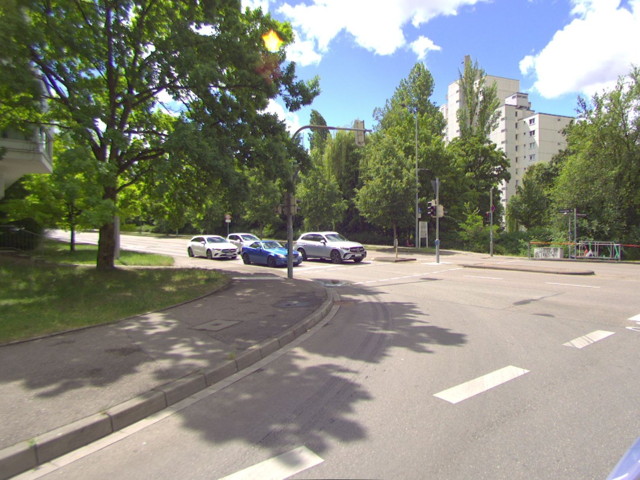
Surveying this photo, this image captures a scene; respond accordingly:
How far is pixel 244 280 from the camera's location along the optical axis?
1241cm

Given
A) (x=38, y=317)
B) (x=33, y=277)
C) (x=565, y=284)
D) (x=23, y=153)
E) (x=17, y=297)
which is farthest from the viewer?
(x=23, y=153)

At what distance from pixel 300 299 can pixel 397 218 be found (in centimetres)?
2341

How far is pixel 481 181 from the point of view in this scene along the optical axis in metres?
41.3

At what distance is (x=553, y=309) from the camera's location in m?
8.07

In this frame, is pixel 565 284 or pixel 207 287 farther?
pixel 565 284

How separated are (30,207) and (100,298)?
1999 cm

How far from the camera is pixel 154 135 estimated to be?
28.9 ft

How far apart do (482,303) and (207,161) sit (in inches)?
273

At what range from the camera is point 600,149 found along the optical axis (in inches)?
1455

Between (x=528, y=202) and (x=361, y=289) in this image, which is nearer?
(x=361, y=289)

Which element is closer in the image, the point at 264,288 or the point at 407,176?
the point at 264,288

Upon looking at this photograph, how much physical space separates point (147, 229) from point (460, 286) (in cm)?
6825

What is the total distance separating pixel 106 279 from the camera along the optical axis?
424 inches

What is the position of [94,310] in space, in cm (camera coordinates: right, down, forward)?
(-398, 120, 721)

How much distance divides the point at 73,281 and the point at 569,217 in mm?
36570

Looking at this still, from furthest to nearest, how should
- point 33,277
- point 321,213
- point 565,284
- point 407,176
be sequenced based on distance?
point 321,213, point 407,176, point 565,284, point 33,277

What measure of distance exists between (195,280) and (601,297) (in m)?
10.5

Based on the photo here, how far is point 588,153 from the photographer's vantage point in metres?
38.2

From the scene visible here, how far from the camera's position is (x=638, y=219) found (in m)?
32.2

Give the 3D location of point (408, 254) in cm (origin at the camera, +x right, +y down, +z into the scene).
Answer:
(573, 89, 2554)

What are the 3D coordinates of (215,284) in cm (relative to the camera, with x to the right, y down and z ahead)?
(-271, 111, 1043)

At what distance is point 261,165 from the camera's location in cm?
1206
